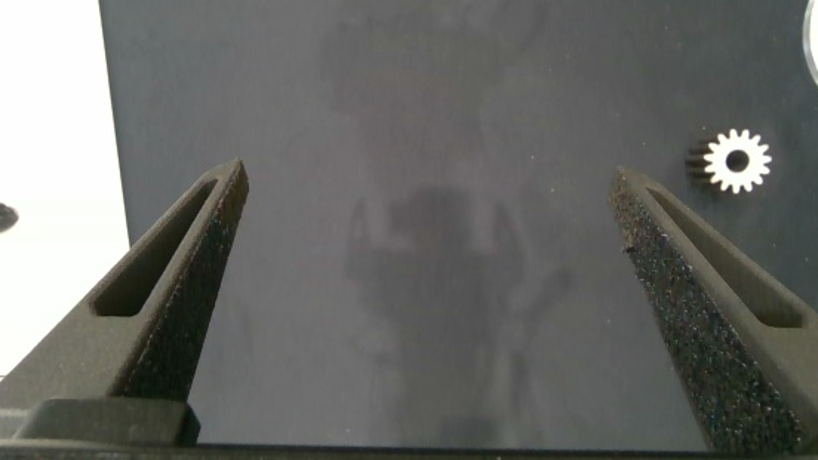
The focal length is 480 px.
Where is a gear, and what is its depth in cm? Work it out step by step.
Pixel: (729, 161)
Opposite edges: (703, 143), (763, 175)
Size in pixels = sqrt((763 - 703)^2 + (175 - 143)^2) = 68 px
Actual size: about 4.4 cm
Depth = focal length * actual size / size in pixels = 480 * 4.4 / 68 = 31.1 cm
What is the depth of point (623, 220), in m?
0.12
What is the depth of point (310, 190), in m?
0.37
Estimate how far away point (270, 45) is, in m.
0.37
